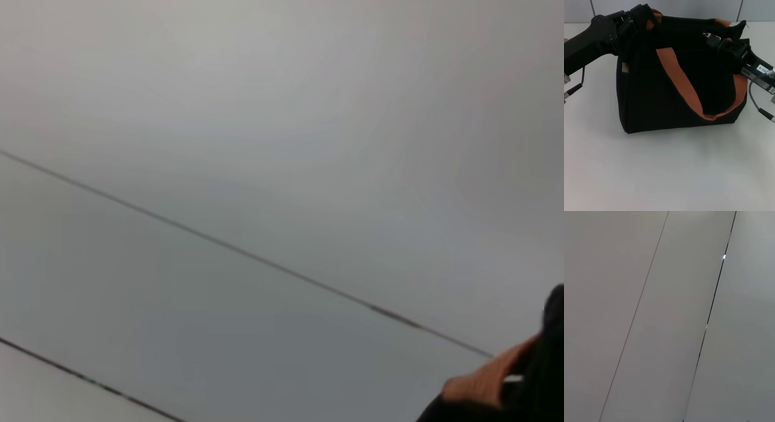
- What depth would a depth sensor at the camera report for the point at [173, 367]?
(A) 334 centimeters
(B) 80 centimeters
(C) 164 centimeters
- (B) 80 centimeters
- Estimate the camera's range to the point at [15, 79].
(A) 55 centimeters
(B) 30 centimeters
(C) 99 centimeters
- (A) 55 centimeters
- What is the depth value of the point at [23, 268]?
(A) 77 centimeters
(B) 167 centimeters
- (A) 77 centimeters
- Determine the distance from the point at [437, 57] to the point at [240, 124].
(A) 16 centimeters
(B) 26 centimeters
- (A) 16 centimeters
